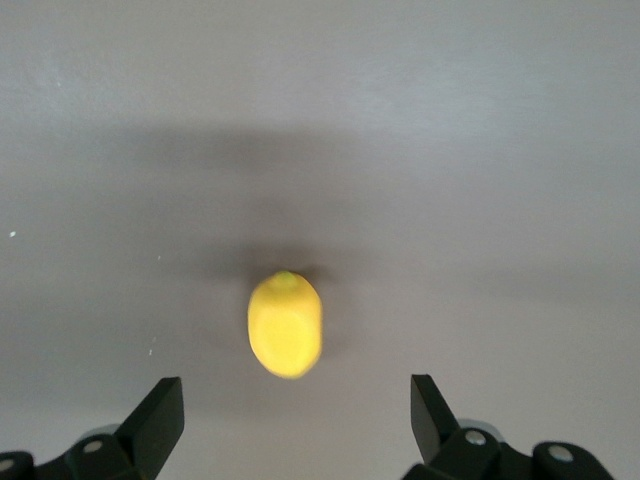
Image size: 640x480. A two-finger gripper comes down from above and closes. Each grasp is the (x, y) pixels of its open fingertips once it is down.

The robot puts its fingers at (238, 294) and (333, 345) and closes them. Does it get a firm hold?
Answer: Yes

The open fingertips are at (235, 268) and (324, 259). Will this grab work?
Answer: No

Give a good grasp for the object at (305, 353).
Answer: [[243, 318], [334, 319]]

